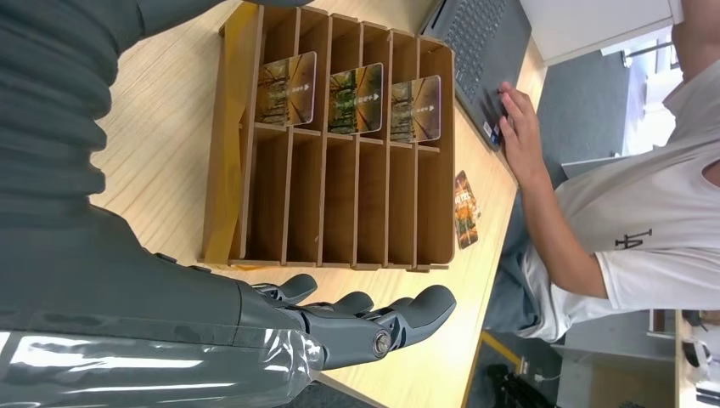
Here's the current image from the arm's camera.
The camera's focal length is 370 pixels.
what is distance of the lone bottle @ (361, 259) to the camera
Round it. Not in this picture
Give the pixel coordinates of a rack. (340, 137)
